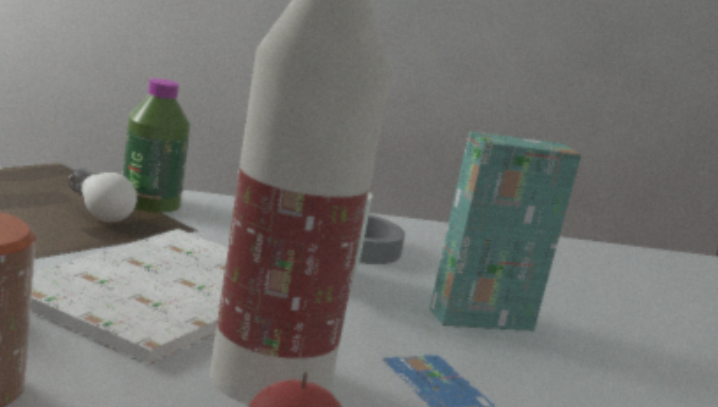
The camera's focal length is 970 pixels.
The z-distance from the camera to the book at x=138, y=295 is 76.8cm.
The bulb at x=104, y=194 is farther from the camera than the card at x=439, y=383 by 18.3cm.
The distance between the lens and the spot at x=69, y=228 is 91.7cm.
